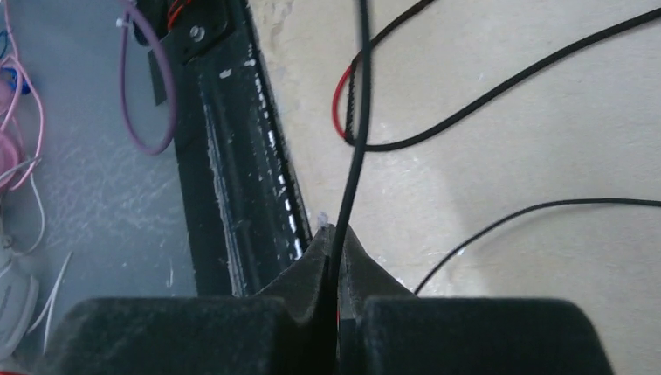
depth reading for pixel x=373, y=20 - 10.7 inches
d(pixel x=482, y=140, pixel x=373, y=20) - 4.7 inches
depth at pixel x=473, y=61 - 9.0 inches
